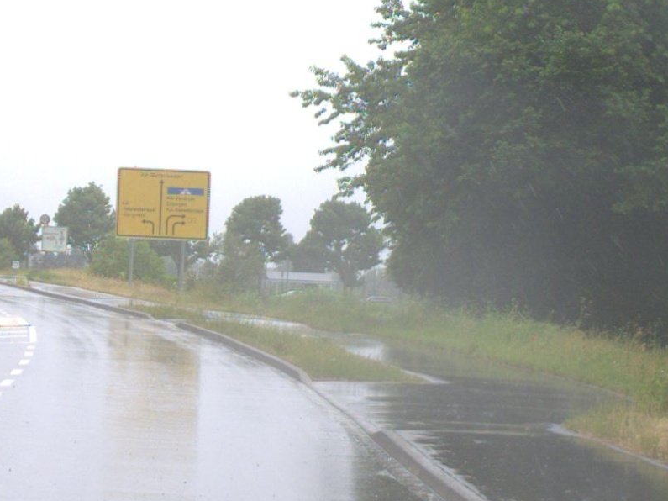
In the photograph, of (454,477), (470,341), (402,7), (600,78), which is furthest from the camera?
(402,7)

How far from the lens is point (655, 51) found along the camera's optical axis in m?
64.6

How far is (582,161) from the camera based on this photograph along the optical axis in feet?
212

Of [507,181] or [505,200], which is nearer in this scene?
[507,181]

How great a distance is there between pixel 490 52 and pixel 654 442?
40658 millimetres

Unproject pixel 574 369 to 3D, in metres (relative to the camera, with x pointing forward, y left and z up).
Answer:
(43.54, -3.62, -1.78)

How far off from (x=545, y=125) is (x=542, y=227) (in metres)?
10.9

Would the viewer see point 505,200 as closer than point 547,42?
No

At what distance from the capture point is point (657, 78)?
6486 cm

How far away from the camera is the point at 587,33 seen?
210 feet

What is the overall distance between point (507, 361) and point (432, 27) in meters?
24.1

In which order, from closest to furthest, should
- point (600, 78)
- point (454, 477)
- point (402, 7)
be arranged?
point (454, 477)
point (600, 78)
point (402, 7)

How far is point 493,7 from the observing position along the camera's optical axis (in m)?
70.1

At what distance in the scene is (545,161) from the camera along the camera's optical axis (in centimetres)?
6406

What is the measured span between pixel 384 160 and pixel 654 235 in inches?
272

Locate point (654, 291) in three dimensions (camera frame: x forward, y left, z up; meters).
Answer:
(68.60, -7.58, -0.97)

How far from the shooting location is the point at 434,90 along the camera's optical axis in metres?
68.9

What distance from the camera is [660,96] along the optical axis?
64106mm

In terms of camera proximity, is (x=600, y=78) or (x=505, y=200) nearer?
(x=600, y=78)

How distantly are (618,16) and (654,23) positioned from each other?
1.96 m

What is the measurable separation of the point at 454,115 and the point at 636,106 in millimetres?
4895

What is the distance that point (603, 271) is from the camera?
71.7m

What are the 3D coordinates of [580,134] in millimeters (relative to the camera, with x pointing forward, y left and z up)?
(64854, -5519, 2586)
